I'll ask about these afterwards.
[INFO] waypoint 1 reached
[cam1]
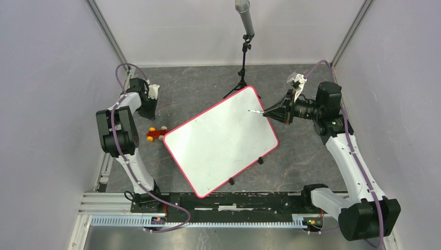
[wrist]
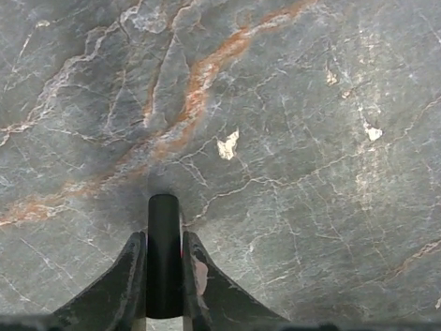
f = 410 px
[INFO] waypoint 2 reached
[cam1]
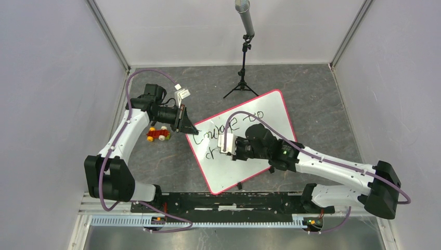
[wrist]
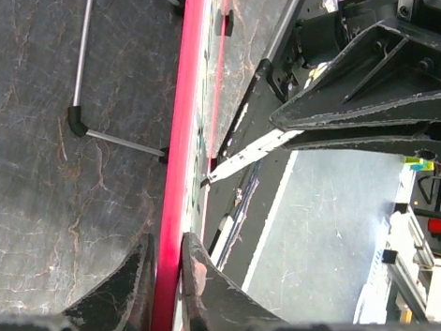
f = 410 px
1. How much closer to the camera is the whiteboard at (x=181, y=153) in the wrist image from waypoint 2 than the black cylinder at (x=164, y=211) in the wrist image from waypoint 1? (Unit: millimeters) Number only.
28
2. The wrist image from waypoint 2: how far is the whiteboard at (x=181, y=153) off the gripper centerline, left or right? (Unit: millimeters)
right 5
